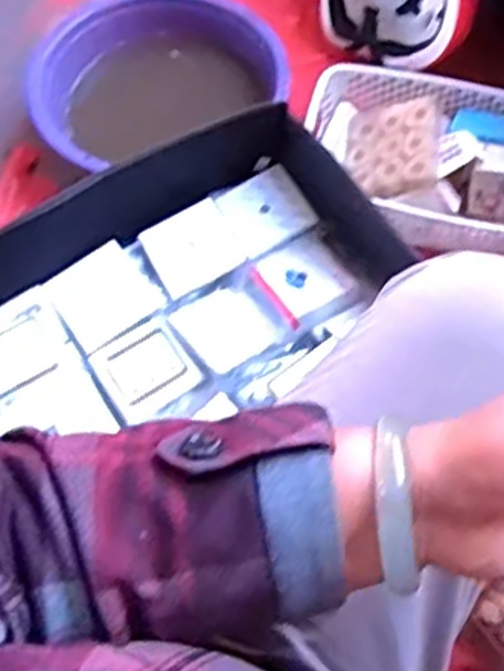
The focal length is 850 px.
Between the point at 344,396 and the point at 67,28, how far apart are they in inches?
29.29

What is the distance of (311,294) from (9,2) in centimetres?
64.5

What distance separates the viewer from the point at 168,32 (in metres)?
1.092

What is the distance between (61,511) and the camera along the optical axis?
0.352m

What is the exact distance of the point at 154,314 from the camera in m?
0.907

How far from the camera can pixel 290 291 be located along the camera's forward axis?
2.933 ft

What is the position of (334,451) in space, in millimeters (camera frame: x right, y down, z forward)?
(34, 47, 351)

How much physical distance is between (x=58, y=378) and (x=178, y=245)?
0.186 m

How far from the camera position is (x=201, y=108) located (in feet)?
3.769

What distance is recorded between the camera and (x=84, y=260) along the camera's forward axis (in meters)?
0.923

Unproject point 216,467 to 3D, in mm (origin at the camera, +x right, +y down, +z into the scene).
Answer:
(-13, 52, 351)

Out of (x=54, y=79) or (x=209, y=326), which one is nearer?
(x=209, y=326)

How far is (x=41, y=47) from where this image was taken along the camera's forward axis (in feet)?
3.390

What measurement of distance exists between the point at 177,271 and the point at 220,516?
600 millimetres

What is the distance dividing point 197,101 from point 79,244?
1.112ft

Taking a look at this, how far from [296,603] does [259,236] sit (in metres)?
0.607

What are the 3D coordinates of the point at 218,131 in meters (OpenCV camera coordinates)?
(-0.034, -0.216, 0.900)

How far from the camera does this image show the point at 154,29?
1085mm

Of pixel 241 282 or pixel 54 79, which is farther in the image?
pixel 54 79

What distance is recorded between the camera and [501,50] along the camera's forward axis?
4.026 feet
